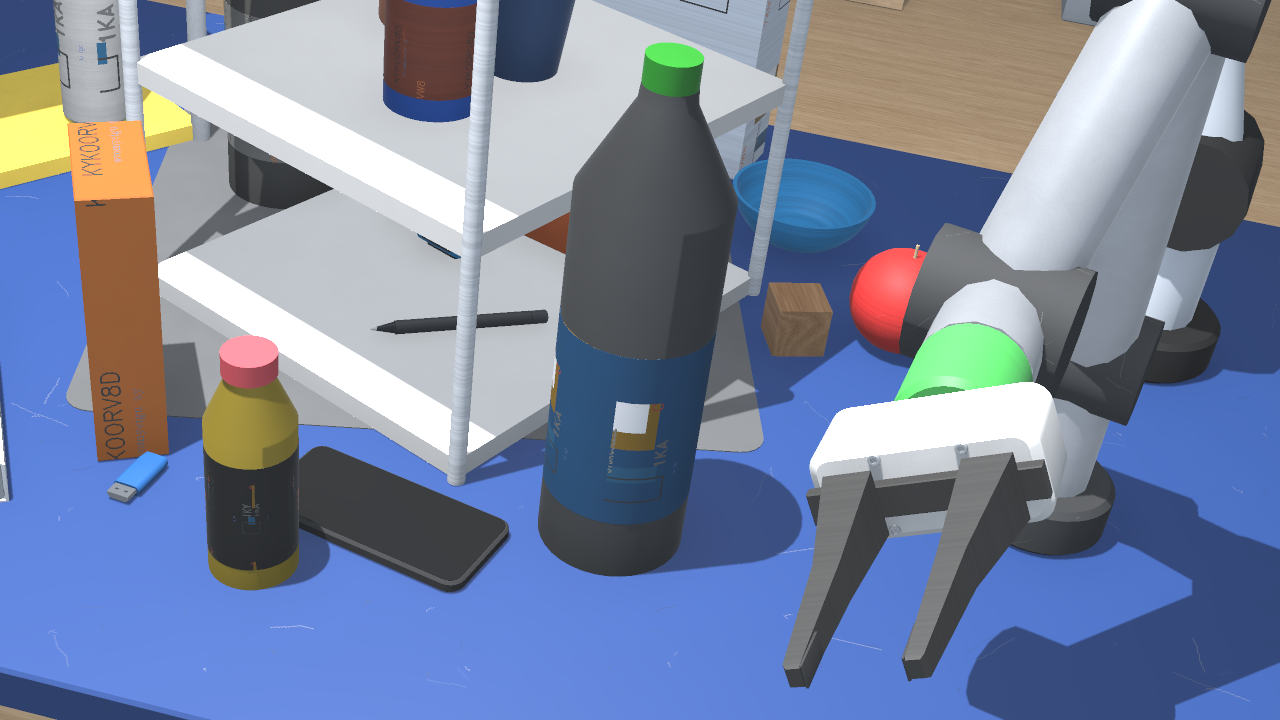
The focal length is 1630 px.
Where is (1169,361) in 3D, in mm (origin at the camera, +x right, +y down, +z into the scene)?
(384, 1, 1182)

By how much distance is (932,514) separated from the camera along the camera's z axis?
61.9 cm

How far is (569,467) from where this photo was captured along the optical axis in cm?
92.5

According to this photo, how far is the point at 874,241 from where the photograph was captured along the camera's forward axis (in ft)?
4.35

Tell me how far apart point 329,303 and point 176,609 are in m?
0.30

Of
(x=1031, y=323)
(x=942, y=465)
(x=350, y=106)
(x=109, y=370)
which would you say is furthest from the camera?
(x=350, y=106)

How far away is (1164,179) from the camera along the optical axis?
0.82m

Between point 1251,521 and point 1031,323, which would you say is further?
point 1251,521

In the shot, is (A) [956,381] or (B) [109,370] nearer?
(A) [956,381]

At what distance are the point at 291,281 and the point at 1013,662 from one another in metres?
0.56

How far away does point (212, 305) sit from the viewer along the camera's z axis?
1112mm

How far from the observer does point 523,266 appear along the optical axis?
1.20m

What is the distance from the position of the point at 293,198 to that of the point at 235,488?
433 millimetres

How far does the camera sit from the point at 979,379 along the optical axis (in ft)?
2.12

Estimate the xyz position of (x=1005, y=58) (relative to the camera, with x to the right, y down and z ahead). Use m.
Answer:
(0.853, -0.704, 3.805)

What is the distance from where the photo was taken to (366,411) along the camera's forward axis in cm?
104.2

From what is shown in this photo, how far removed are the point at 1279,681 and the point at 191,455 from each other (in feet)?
2.17

